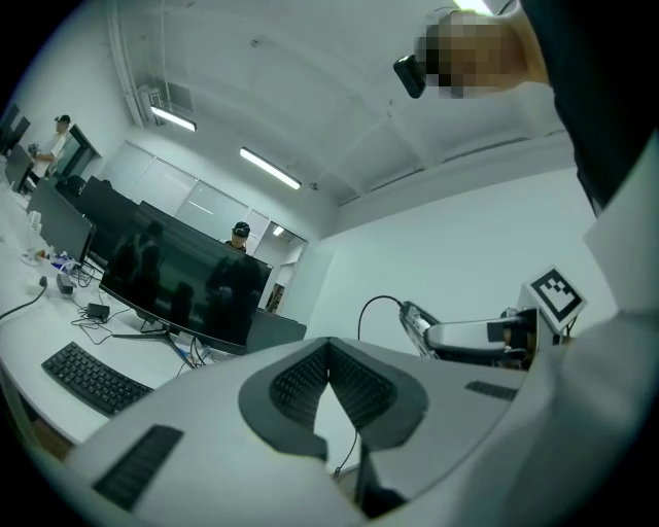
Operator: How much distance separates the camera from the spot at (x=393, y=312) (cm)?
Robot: Approximately 132.6 cm.
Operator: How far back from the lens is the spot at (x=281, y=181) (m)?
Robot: Approximately 3.116 m.
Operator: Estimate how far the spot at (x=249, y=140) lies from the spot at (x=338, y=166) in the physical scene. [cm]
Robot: Approximately 197.5 cm.
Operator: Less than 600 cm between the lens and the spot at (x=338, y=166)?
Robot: Yes.
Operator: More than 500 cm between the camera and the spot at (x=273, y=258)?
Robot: No.
